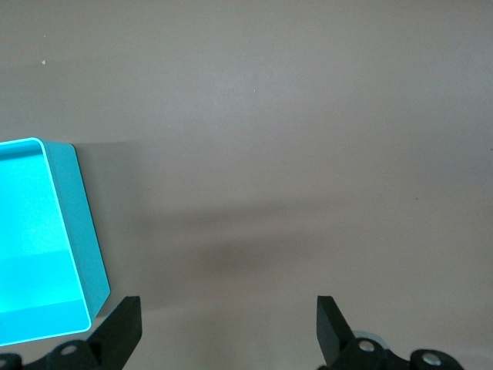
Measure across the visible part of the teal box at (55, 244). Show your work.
Physical size: about 33.4 cm
Opposite edges: (55, 142), (55, 335)
Apparent size = 335 - 142 = 193 px
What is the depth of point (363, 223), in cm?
59.2
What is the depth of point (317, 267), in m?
0.606
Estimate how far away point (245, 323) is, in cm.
62.2
